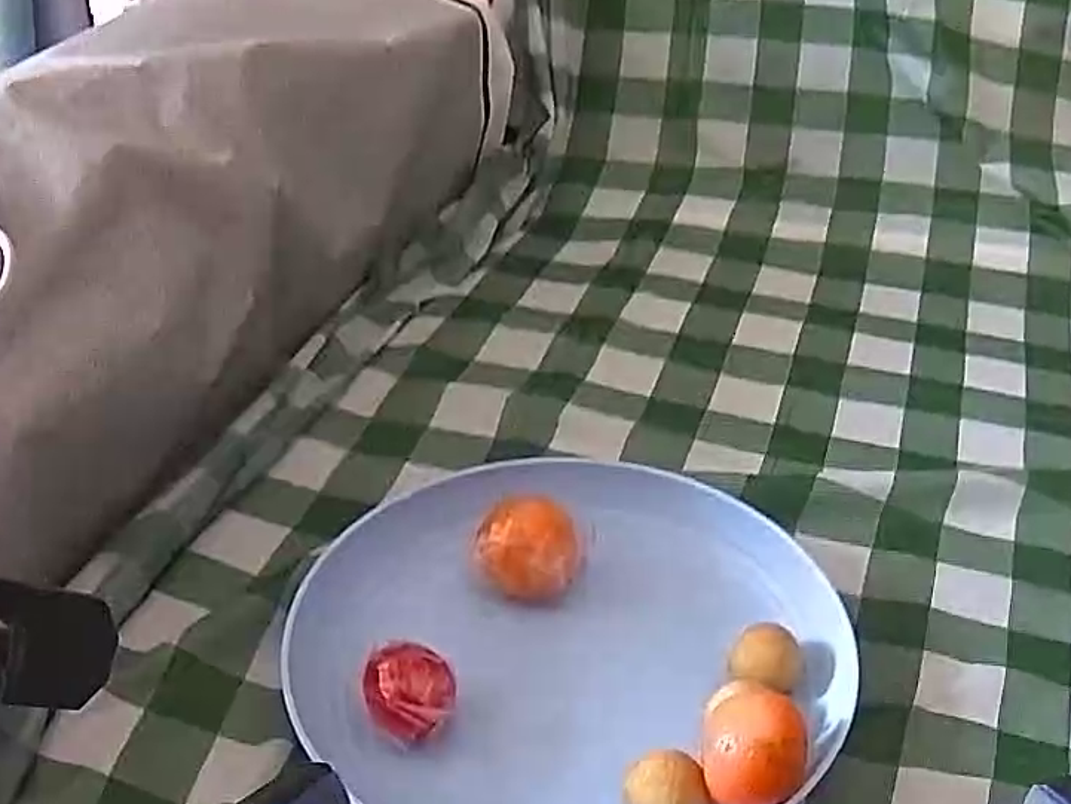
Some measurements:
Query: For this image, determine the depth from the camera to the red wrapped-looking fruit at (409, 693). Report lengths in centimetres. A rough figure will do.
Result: 35 cm.
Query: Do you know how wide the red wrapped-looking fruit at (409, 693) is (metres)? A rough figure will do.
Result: 0.03 m.
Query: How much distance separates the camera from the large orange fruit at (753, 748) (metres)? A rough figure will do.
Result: 0.33 m.
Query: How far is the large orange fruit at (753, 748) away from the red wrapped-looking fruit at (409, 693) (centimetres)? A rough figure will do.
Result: 11 cm.
